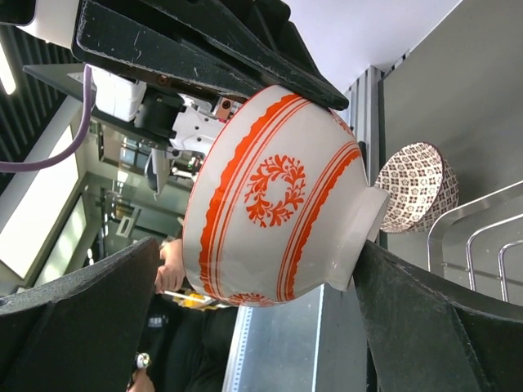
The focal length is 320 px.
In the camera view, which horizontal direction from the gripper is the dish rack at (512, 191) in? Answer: Right.
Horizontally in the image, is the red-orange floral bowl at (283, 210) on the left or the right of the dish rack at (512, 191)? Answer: Left.
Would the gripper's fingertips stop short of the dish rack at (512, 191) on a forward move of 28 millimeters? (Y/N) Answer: Y.
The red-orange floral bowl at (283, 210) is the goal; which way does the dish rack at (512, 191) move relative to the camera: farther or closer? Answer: Closer.
